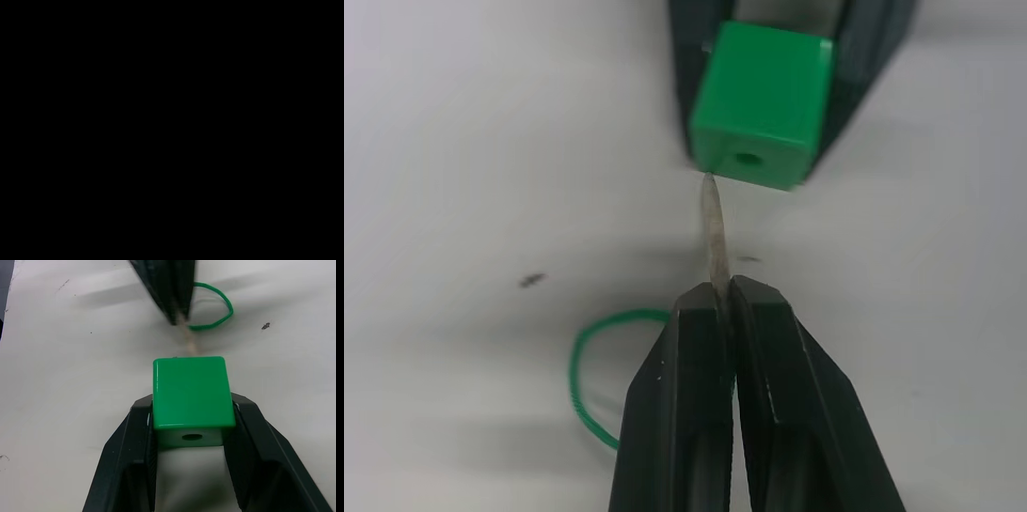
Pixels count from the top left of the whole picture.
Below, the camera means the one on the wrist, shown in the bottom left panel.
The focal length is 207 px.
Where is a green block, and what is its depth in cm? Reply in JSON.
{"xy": [193, 397], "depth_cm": 6.8}
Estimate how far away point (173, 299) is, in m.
0.093
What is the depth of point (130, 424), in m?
0.069
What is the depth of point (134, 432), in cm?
6.6
